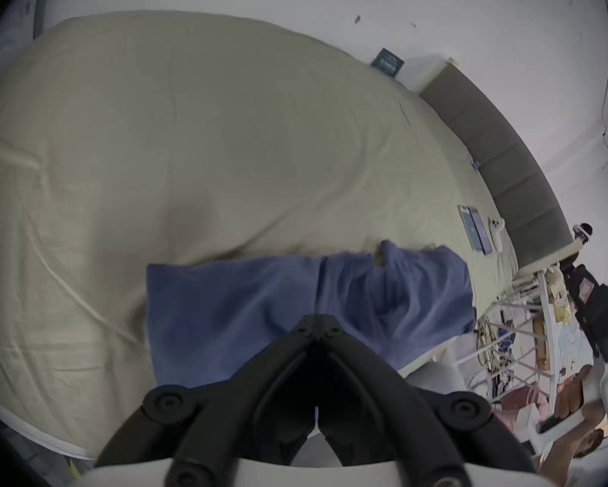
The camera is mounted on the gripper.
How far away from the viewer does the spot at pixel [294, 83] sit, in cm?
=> roughly 36 cm
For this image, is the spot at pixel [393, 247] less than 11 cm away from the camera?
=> nope
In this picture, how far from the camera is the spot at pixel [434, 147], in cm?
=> roughly 57 cm
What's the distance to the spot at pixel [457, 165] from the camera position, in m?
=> roughly 0.62 m
